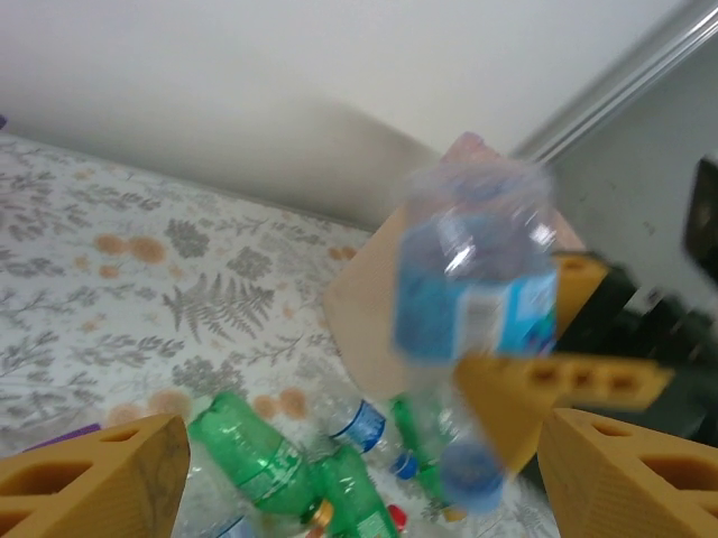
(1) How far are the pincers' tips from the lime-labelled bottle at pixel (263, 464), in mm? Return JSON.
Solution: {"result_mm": 344}
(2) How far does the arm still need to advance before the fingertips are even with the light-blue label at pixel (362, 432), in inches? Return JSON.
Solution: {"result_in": 12}
